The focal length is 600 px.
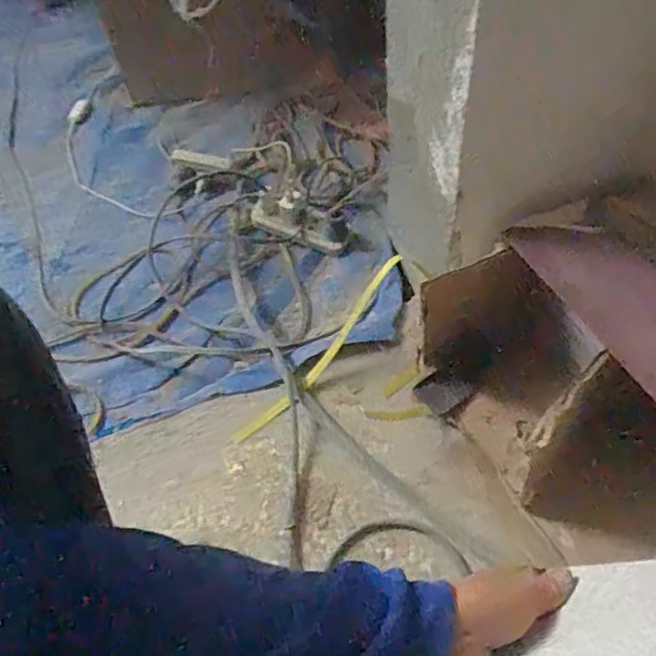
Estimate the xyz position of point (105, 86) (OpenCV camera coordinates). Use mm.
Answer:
(-431, -468, 1176)

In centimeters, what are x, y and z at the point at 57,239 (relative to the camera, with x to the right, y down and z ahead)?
(-44.7, -14.9, 102.4)

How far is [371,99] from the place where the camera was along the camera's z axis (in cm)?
110.2

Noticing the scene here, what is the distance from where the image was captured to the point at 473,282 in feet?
2.174

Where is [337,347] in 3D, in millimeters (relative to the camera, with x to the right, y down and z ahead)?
(12, 23, 732)

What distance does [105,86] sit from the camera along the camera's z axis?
1175 millimetres

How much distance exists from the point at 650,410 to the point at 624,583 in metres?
0.228

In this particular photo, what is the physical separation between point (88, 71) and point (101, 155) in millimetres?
196

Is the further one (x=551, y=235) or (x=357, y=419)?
(x=357, y=419)

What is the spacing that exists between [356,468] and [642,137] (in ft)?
1.540

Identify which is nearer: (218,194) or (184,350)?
(184,350)

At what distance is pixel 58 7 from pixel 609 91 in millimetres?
1040

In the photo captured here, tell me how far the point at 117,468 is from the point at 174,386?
13.2cm

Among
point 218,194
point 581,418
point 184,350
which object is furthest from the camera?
point 218,194

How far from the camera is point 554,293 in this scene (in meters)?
0.636

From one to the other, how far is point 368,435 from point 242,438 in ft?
0.483

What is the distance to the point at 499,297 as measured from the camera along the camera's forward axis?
66.1 centimetres

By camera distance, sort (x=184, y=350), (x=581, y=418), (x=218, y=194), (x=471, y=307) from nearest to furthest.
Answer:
(x=581, y=418) < (x=471, y=307) < (x=184, y=350) < (x=218, y=194)

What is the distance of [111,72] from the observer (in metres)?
1.167

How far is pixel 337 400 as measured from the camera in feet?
2.322

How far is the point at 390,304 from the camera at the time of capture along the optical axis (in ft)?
2.574

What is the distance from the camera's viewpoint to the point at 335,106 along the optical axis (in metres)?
1.124

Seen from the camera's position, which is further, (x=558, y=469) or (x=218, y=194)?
(x=218, y=194)
